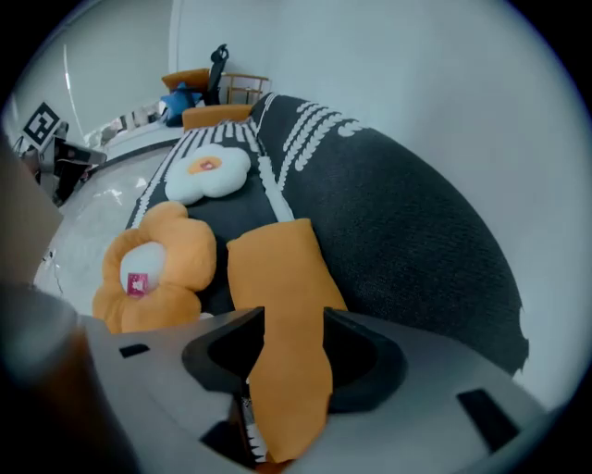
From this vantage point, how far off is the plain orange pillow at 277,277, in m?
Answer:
0.196 metres
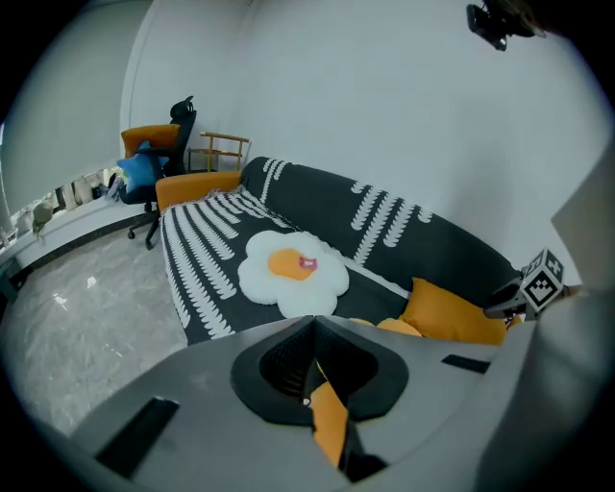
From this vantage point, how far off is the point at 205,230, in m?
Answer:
0.504 metres
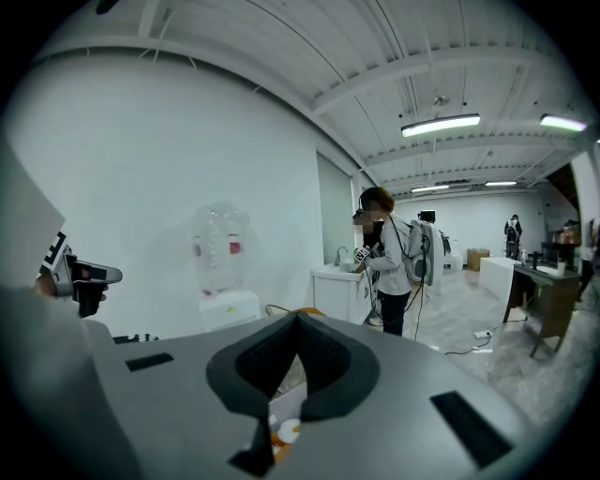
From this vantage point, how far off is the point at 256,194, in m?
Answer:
1.052 metres
